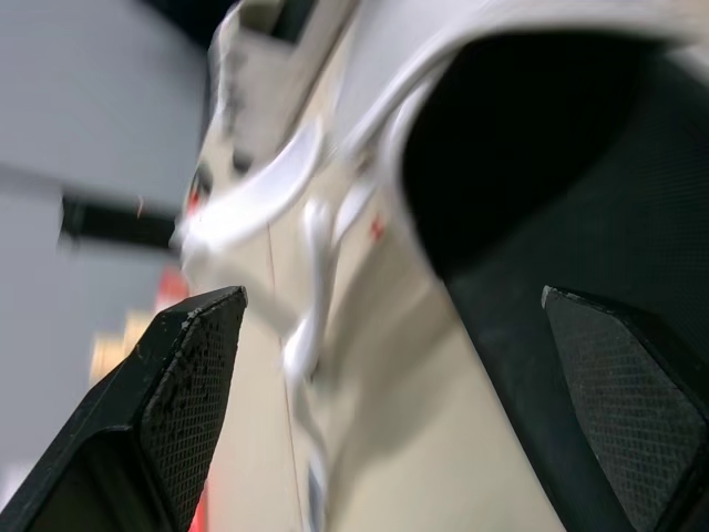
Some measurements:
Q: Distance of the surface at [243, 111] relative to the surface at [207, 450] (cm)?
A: Straight line: 35 cm.
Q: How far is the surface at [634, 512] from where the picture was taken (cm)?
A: The camera is 7 cm from the surface at [634, 512].
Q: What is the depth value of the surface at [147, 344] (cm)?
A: Somewhere near 7 cm.
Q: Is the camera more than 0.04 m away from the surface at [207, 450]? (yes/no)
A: yes
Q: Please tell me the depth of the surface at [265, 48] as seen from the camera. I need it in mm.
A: Roughly 337 mm.
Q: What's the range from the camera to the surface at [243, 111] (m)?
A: Approximately 0.38 m.
